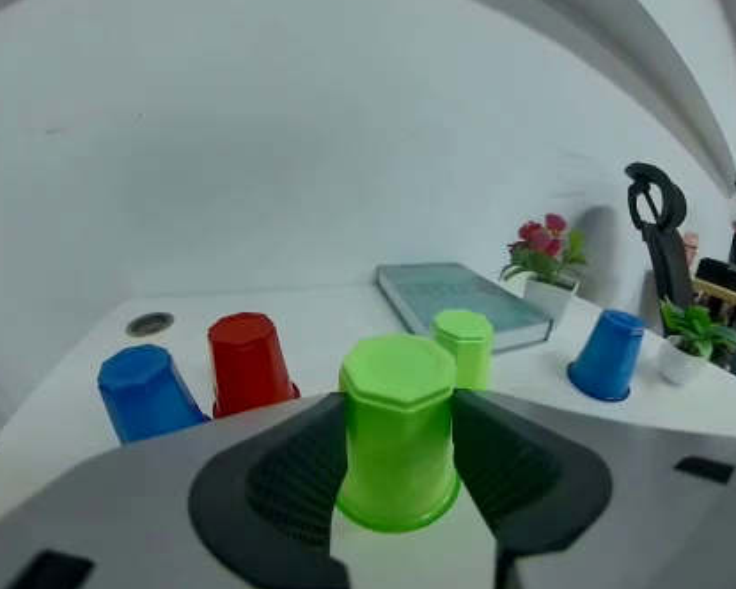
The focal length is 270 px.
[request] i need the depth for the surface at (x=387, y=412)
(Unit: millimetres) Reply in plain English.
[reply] Measured from the camera, the surface at (x=387, y=412) is 95 mm away.
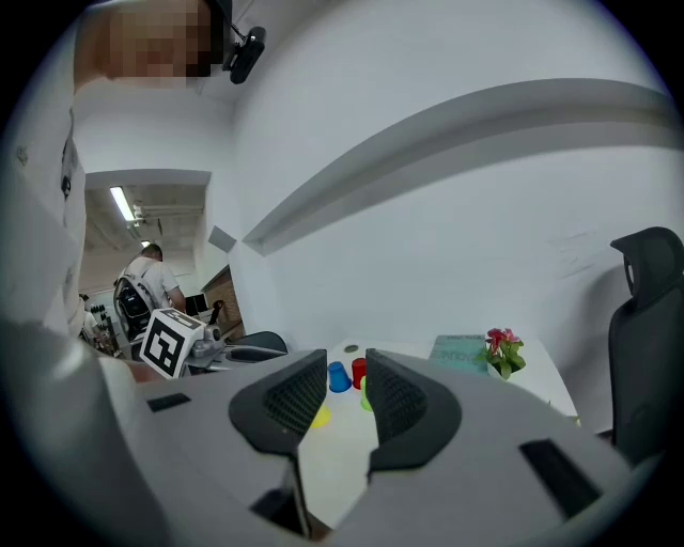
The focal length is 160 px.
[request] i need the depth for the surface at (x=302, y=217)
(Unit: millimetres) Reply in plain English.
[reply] Measured from the camera, the surface at (x=302, y=217) is 851 mm away.
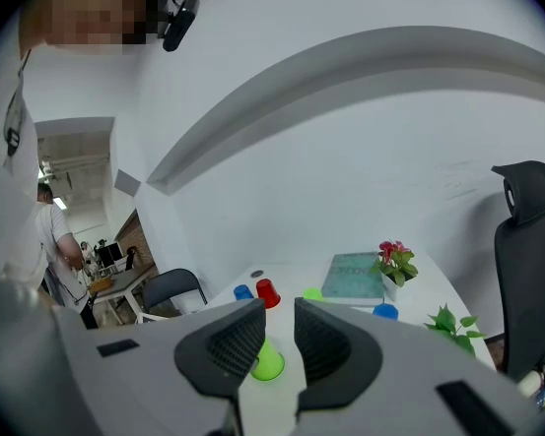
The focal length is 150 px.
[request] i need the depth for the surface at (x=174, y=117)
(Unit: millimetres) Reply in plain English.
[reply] Measured from the camera, the surface at (x=174, y=117) is 600 mm away.
